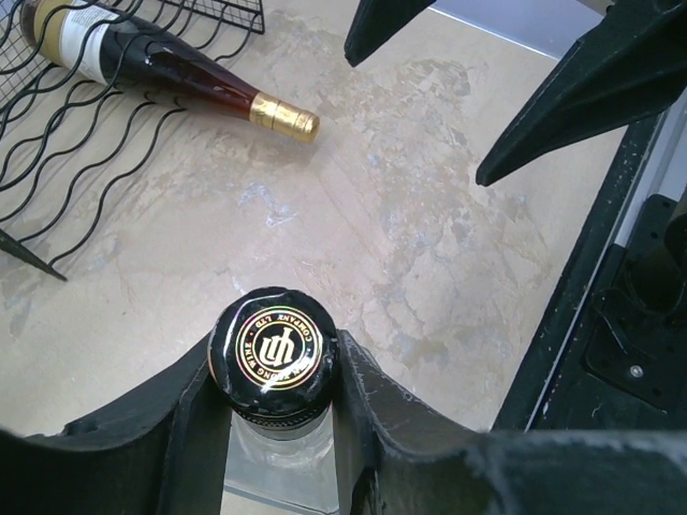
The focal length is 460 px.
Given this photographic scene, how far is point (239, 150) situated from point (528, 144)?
34.5 cm

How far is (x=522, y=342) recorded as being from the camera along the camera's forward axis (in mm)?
399

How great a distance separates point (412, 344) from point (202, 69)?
1.056 feet

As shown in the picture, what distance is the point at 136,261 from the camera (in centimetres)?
40.5

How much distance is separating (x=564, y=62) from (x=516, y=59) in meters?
0.442

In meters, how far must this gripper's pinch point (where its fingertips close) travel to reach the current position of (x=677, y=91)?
0.174

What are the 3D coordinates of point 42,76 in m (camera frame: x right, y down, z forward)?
(-0.336, -0.202, 0.488)

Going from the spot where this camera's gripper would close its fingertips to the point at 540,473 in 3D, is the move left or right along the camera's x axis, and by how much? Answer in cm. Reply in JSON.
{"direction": "right", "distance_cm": 3.3}

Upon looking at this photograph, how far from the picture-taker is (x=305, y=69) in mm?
528

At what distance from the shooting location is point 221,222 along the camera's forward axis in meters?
0.429

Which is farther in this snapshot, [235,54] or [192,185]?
[235,54]

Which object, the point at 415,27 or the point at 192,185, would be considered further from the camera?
the point at 415,27

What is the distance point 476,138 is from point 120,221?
0.368 metres

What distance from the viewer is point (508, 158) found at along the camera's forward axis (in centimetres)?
18.1

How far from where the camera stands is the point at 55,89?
18.77 inches

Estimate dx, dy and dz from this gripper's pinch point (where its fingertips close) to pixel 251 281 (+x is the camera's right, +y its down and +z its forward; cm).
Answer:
(-6.3, -0.4, 25.8)

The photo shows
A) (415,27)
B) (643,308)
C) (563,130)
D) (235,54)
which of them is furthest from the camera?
(415,27)

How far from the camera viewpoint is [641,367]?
0.384 metres

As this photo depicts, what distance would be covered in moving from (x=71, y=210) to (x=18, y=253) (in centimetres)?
7.1

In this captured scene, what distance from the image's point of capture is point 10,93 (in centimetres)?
48.0

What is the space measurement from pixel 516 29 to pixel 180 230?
470 millimetres

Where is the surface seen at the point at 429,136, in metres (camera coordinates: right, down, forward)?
(0.089, -0.126, 0.493)

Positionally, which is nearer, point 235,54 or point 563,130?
point 563,130

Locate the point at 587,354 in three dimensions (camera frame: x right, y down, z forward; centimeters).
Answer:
(19.7, 7.9, 38.9)

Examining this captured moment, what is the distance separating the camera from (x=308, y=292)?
40.5 cm

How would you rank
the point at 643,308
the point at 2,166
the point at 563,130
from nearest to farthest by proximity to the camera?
the point at 563,130 < the point at 643,308 < the point at 2,166

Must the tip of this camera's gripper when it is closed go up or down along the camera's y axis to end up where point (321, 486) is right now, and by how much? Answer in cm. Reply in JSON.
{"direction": "down", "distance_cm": 14.3}
